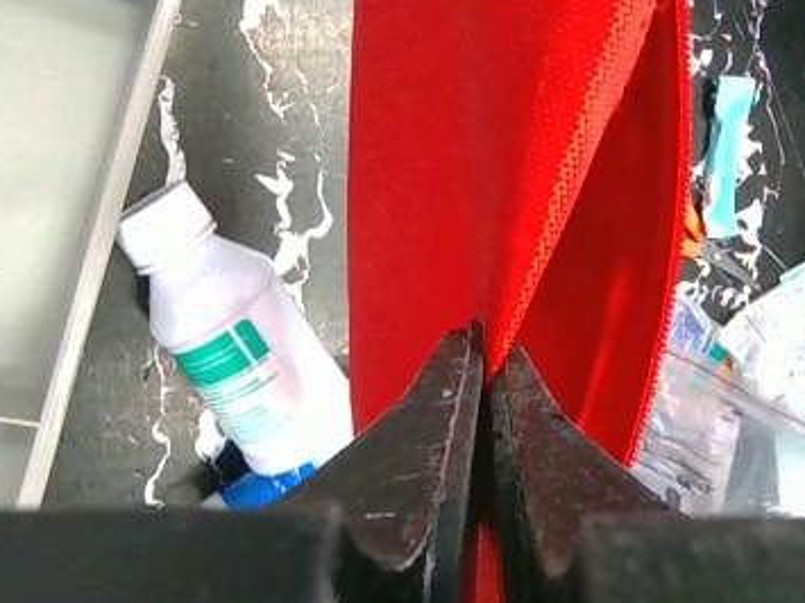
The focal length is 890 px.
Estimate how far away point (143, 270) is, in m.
0.28
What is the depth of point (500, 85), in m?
0.13
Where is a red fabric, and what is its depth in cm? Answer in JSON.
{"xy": [520, 55], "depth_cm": 12.6}
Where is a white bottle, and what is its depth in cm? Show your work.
Position in the image: (227, 320)
Edges: (182, 368), (286, 291)
Apparent size = sqrt((286 - 182)^2 + (368 - 291)^2) = 129 px
True size ≈ 4.1 cm
Distance from the camera = focal length * true size / apparent size = 890 * 4.1 / 129 = 28.3 cm
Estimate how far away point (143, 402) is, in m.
0.31
